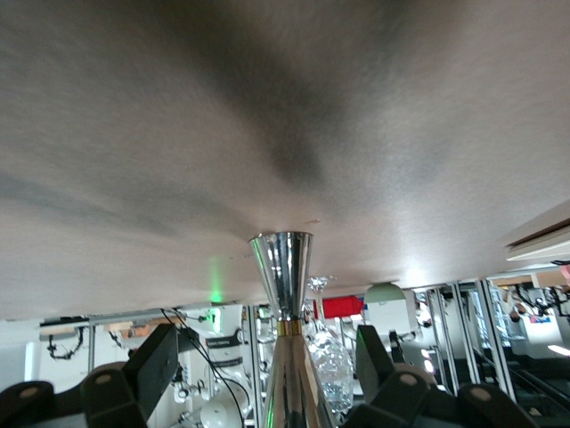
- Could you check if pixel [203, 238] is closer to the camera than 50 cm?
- Yes
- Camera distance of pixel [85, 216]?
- Around 13.1 cm
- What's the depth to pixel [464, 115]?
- Around 8.7 cm
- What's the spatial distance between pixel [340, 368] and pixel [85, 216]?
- Around 48.0 cm
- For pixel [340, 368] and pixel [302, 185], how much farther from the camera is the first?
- Around 39.7 cm
